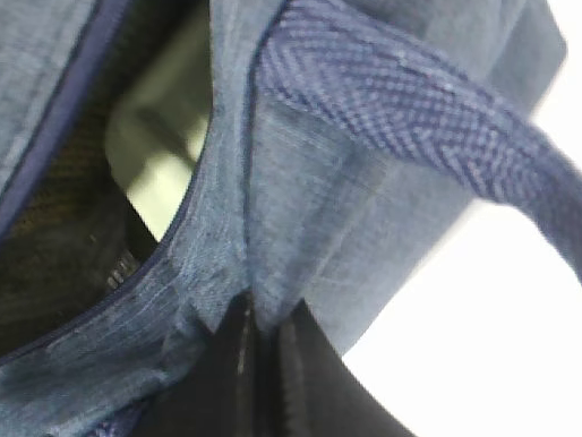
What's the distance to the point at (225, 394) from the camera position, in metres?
0.080 metres
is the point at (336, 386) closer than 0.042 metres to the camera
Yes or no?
no
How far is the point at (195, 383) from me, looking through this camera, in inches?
3.3 inches
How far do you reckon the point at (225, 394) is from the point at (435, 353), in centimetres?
21.8 centimetres
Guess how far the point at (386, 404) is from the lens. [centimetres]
28.7 centimetres
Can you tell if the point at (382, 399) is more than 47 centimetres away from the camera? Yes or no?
no
